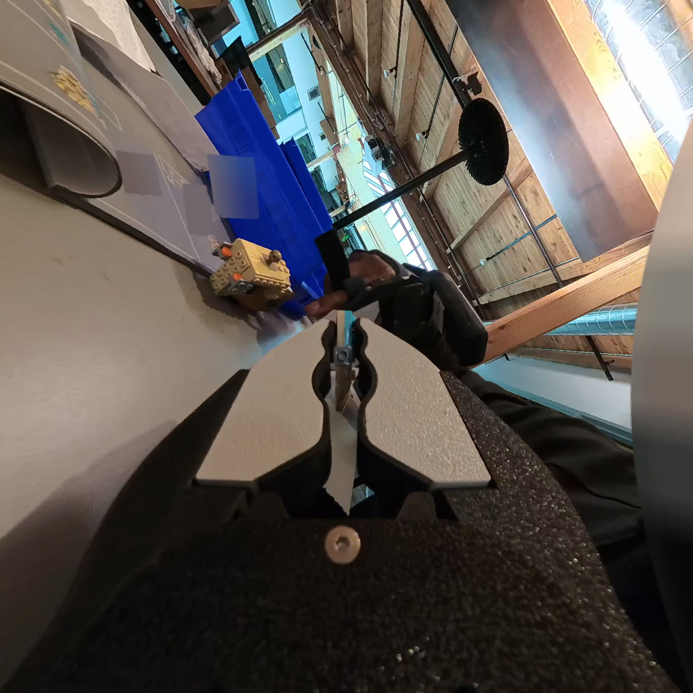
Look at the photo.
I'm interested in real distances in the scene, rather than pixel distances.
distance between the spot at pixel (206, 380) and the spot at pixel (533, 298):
202.9 inches
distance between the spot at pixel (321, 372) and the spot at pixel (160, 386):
3.5 inches
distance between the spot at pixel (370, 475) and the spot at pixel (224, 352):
6.5 inches
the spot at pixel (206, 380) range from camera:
6.8 inches
